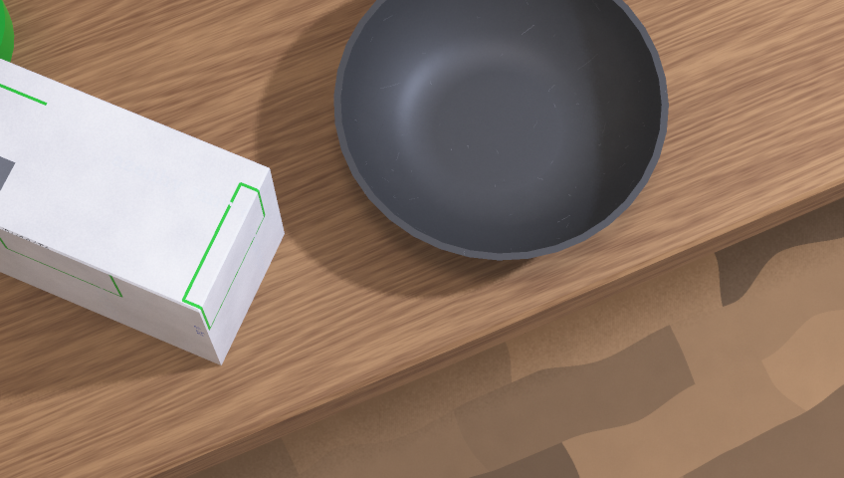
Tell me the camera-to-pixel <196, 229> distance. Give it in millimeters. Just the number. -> 714
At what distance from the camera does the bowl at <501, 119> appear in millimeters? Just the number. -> 812
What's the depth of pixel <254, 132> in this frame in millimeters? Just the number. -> 815
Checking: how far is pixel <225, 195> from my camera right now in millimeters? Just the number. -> 719
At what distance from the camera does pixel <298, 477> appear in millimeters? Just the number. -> 1513
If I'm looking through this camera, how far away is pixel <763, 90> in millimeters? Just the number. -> 821
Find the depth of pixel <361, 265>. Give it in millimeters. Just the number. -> 795
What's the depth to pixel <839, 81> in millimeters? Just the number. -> 822
